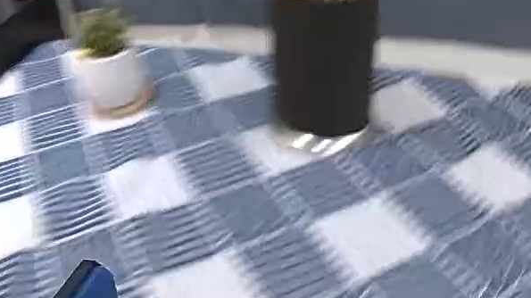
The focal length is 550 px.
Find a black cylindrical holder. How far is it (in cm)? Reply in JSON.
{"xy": [326, 41], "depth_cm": 48.9}
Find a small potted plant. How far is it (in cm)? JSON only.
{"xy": [108, 65], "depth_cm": 55.5}
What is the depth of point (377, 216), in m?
0.468
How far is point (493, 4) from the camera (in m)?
0.688
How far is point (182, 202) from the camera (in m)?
0.479
